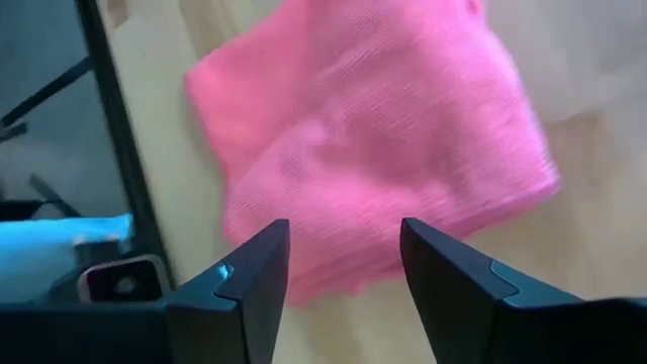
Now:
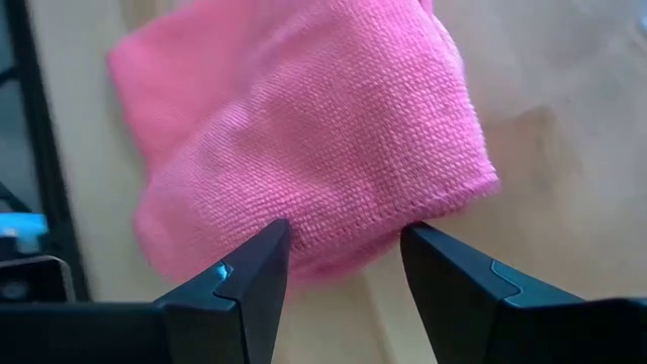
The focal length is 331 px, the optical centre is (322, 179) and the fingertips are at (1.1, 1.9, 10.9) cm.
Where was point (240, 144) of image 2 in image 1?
[320, 155]
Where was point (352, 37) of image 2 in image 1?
[422, 60]
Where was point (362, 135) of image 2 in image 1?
[435, 147]
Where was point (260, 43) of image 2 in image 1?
[328, 66]
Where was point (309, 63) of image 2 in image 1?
[382, 83]
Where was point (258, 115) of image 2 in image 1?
[335, 130]
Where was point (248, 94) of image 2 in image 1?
[323, 111]
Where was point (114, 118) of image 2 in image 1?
[190, 135]
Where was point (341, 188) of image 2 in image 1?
[417, 194]
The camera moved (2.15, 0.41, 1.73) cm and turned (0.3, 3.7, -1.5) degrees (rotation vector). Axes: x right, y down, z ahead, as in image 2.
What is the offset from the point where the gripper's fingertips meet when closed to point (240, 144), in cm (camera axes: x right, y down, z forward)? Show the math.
In image 1: (320, 155)
Lens distortion: small
With the camera's turn undone = (320, 155) rotated by (-0.3, -3.7, 1.5) degrees = (299, 156)
Parallax in x = 299 − 240 = 59 px
Pixels from centre = 299 − 322 = -23 px
Depth = (focal length × move right − pixels from centre × move ahead) ÷ parallax = (331 × 2.15 − (-23) × 1.73) ÷ 59 = (711.65 − (-39.79)) ÷ 59 = 751.44 ÷ 59 = 12.7 cm
Right of the camera = (x − centre x) × depth ÷ focal length = (240 − 322) × 12.7 ÷ 331 = -3.1 cm
Down from the camera = (y − centre y) × depth ÷ focal length = (144 − 179) × 12.7 ÷ 331 = -1.3 cm
Offset = (right, down, depth) − fingertips = (-3.1, -1.3, 12.7) − (1.1, 1.9, 10.9) = (-4.2, -3.2, 1.8) cm
Between the fingers? no
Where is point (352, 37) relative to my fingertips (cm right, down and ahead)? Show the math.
In image 1: (422, 60)
Lens distortion: small
With the camera's turn undone = (422, 60) rotated by (-0.3, -3.7, 1.5) degrees = (402, 66)
Parallax in x = 402 − 352 = 50 px
Pixels from centre = 402 − 322 = 80 px
Depth = (focal length × move right − pixels from centre × move ahead) ÷ parallax = (331 × 2.15 − 80 × 1.73) ÷ 50 = (711.65 − 138.4) ÷ 50 = 573.25 ÷ 50 = 11.5 cm
Right of the camera = (x − centre x) × depth ÷ focal length = (352 − 322) × 11.5 ÷ 331 = 1.0 cm
Down from the camera = (y − centre y) × depth ÷ focal length = (37 − 179) × 11.5 ÷ 331 = -4.9 cm
Offset = (right, down, depth) − fingertips = (1.0, -4.9, 11.5) − (1.1, 1.9, 10.9) = (-0.1, -6.8, 0.6) cm
Between the fingers? no
